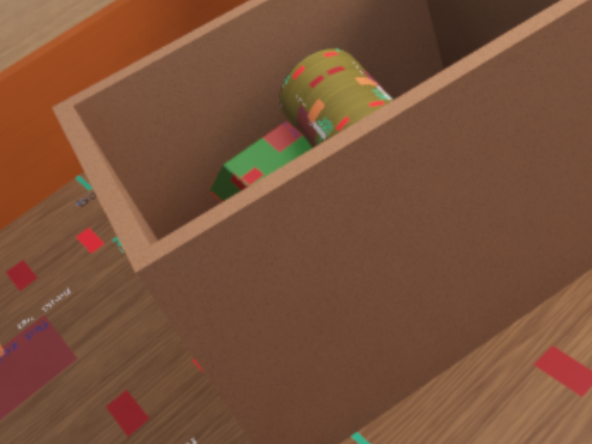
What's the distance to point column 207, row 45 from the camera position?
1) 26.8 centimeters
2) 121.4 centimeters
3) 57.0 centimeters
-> 3
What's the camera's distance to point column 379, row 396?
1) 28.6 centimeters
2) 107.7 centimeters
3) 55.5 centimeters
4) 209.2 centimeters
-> 3
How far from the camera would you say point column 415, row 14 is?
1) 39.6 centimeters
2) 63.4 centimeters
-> 2
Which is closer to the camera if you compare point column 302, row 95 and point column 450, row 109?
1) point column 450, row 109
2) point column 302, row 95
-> 1
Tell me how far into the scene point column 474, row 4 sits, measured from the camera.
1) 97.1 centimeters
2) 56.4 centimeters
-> 2
